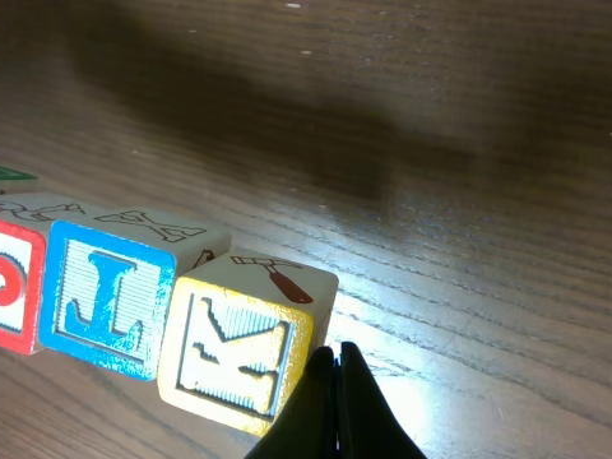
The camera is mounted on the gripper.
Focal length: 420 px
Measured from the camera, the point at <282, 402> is 8 centimeters away.
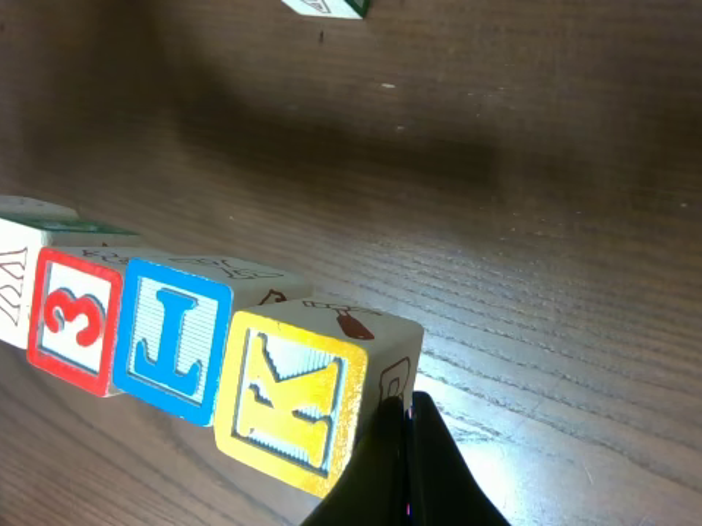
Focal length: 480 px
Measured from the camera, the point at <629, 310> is 16 centimeters away.
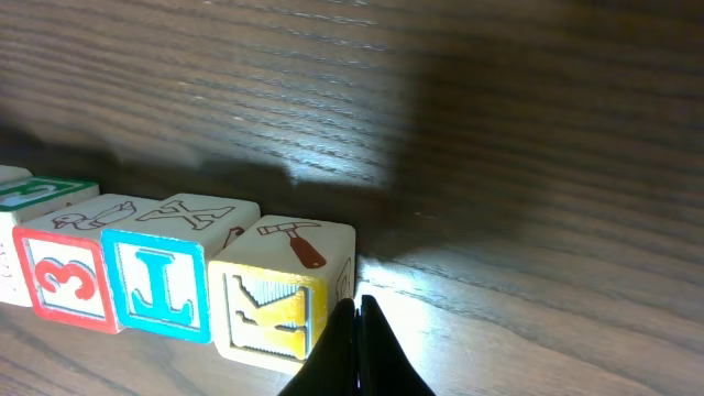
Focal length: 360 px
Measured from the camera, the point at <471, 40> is 9 centimeters away.
